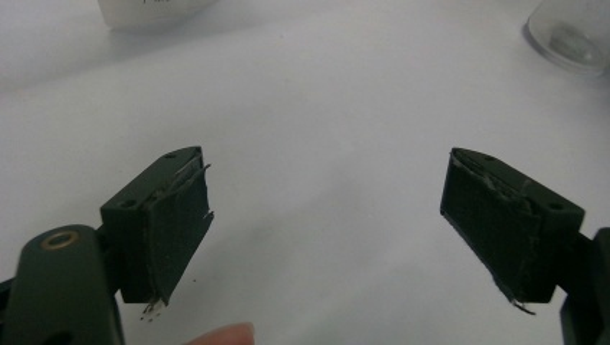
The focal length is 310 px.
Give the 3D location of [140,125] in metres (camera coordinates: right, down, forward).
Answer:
(-0.081, -0.023, 0.152)

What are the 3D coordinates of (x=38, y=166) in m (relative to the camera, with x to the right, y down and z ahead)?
(-0.114, -0.003, 0.132)

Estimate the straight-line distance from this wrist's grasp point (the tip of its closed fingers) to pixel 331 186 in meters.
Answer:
0.04

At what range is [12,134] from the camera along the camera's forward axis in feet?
0.45

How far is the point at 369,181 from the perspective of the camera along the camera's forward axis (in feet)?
0.53

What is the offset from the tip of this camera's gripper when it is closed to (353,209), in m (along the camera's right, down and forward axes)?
(0.014, 0.016, 0.040)

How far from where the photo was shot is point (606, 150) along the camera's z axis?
0.706 ft

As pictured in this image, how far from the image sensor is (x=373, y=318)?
0.13 metres

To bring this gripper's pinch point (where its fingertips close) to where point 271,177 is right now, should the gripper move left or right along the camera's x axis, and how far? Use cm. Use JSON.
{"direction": "left", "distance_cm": 2.6}

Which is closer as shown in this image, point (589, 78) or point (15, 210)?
point (15, 210)

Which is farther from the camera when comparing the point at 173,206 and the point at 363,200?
the point at 363,200

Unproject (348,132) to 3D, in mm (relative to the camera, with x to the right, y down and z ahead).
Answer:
(25, -23, 177)

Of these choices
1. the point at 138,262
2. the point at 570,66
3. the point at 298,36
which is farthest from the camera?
the point at 570,66

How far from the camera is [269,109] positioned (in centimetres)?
17.3

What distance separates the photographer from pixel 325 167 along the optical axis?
161mm

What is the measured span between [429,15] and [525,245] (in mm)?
251

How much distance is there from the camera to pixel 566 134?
0.708ft

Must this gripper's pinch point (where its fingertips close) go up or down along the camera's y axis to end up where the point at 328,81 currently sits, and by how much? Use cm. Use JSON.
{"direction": "up", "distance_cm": 5.9}

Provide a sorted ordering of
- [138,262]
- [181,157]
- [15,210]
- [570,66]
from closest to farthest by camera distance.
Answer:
[138,262]
[181,157]
[15,210]
[570,66]

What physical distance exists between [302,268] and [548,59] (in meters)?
0.28

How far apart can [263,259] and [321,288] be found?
0.088 feet

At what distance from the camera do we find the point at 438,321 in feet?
0.43

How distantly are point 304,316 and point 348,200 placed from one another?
58 millimetres

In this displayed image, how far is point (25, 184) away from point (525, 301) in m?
0.18

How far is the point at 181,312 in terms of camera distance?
114mm

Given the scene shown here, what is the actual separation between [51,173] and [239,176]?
0.08 meters

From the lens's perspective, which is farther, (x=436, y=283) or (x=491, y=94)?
(x=491, y=94)
